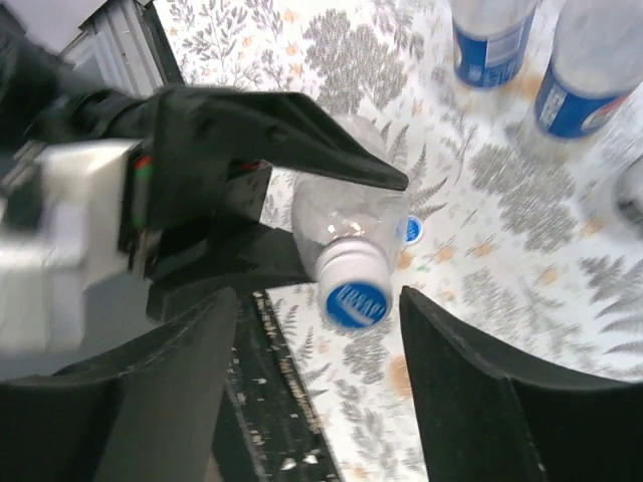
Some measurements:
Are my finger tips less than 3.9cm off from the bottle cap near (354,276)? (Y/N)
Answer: Y
